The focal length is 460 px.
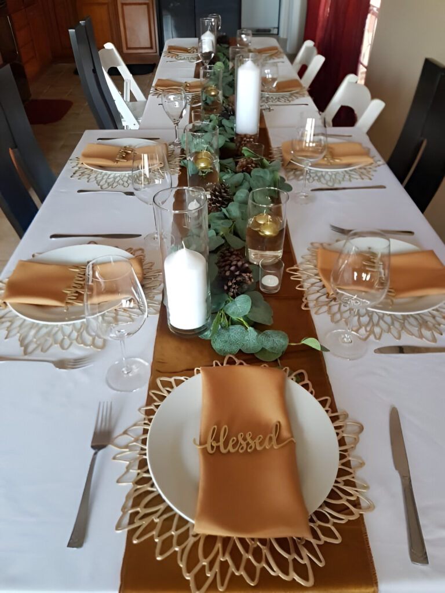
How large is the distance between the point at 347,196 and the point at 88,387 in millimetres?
852

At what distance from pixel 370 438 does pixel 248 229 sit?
468 mm

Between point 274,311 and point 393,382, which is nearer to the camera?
point 393,382

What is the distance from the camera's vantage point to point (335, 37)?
345 centimetres

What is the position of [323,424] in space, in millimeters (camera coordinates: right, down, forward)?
(134, 171, 613)

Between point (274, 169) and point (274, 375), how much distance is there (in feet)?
2.08

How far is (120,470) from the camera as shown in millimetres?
585

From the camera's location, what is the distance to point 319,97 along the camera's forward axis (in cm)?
379

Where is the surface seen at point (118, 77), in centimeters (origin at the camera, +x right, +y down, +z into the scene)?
(-112, -236, 496)

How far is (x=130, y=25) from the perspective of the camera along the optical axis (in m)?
5.05

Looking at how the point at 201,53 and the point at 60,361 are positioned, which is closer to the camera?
the point at 60,361

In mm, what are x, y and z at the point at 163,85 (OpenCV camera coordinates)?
(-262, -933, 2025)

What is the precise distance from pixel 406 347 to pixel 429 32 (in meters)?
2.28

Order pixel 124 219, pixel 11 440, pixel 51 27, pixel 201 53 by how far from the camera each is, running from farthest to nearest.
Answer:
pixel 51 27 → pixel 201 53 → pixel 124 219 → pixel 11 440

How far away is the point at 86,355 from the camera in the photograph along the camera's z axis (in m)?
0.75

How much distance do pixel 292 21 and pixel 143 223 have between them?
5094 mm

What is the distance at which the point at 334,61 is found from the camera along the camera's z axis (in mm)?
3463

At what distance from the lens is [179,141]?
1.49m

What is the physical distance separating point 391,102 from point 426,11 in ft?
1.74

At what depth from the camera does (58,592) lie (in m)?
0.48

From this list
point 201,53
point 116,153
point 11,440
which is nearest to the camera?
point 11,440

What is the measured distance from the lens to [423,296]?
85cm

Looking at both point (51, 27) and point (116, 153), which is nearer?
point (116, 153)
